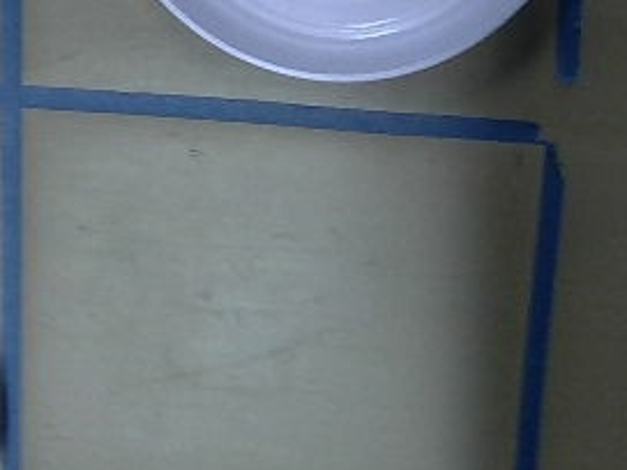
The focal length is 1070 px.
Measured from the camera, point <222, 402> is 50.4 centimetres away.
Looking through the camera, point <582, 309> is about 47.6 centimetres away.
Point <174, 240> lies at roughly 48.5 centimetres from the camera.
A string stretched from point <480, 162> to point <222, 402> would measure 16.3 centimetres.
